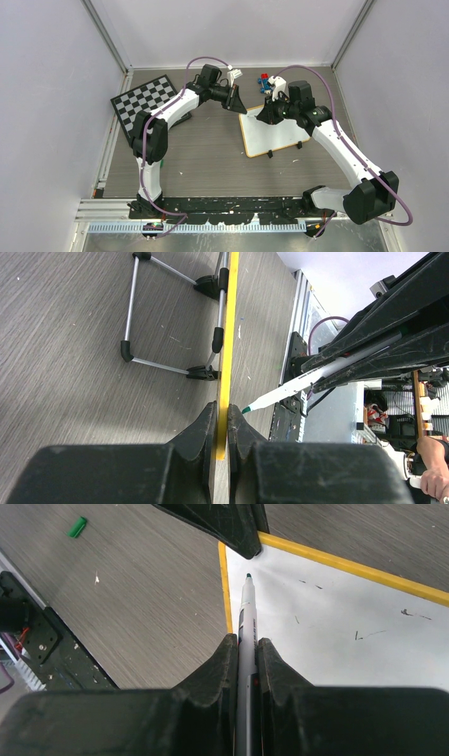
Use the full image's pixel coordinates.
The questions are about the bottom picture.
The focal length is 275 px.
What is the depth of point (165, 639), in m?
0.404
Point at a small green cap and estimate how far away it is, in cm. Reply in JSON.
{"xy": [77, 526], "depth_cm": 46.4}
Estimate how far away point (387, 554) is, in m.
0.317
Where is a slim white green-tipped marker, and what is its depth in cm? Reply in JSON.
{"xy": [245, 607], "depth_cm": 15.6}
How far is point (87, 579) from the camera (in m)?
0.461
